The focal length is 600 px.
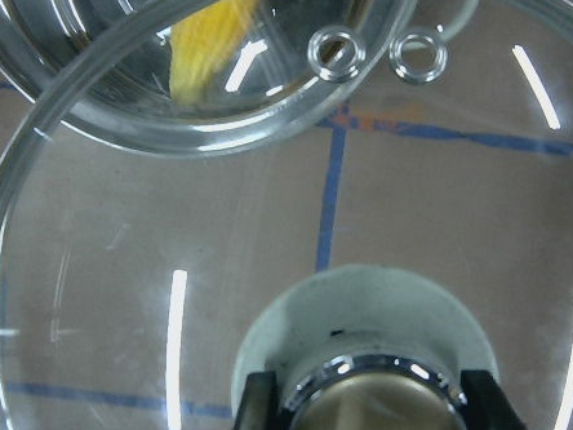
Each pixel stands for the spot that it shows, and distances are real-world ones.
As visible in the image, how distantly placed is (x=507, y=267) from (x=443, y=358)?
1.064 feet

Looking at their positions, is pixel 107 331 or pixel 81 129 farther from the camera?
pixel 107 331

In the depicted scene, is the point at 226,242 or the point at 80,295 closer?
the point at 80,295

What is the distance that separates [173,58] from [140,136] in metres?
0.052

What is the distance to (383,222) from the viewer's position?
0.447m

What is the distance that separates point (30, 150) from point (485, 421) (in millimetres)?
146

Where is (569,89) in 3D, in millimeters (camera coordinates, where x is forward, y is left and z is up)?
(419, -205, 90)

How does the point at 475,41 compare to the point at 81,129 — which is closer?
the point at 81,129

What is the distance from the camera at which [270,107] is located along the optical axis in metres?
0.306

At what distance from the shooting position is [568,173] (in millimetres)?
432

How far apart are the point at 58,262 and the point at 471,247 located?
0.293 m

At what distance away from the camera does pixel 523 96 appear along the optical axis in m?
0.422

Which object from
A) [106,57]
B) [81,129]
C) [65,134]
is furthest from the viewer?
[65,134]

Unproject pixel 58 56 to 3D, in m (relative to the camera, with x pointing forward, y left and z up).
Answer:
(0.336, 0.126, 0.088)

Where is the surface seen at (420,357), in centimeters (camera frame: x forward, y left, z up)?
(13.6, -3.0, -3.2)

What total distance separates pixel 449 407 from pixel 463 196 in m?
0.329

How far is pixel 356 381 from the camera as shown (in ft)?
0.433

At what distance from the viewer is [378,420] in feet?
0.430

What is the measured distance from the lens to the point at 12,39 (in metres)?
0.315

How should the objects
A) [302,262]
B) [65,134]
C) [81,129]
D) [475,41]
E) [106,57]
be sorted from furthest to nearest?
[302,262] > [475,41] > [65,134] > [81,129] > [106,57]

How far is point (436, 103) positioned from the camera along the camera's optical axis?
0.427m

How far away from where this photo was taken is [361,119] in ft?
1.419

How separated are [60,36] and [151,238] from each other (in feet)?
0.480
